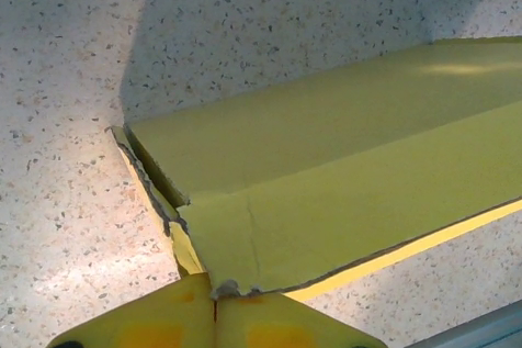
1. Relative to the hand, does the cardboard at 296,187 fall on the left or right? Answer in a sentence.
The answer is right.
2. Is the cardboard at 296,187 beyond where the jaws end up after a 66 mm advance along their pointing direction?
No
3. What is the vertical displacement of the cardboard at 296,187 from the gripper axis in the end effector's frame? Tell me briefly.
A correction of 10 mm up.
